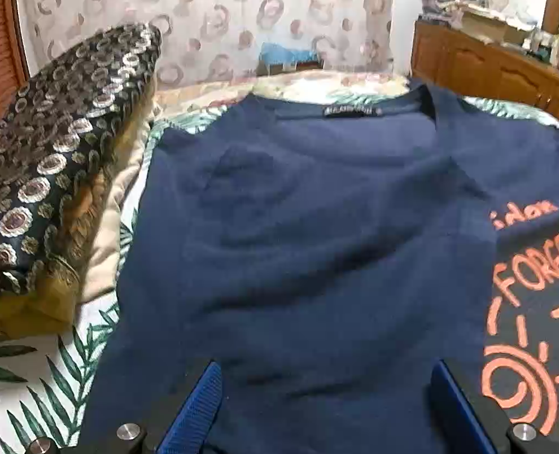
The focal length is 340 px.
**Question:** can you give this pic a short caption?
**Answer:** a dark shirt laid out on a leaf-print cover, with a gripper reaching in from below.

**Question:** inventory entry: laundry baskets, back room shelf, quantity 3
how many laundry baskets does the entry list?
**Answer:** 3 laundry baskets

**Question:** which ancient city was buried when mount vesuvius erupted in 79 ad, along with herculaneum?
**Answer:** pompeii was buried in that eruption.

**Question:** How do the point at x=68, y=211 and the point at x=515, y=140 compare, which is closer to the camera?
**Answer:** It looks like the point at x=68, y=211 is nearer.

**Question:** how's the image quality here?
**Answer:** it's bright enough to see things, but a bit soft and smudgy in the details.

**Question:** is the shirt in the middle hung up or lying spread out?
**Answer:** lying spread out

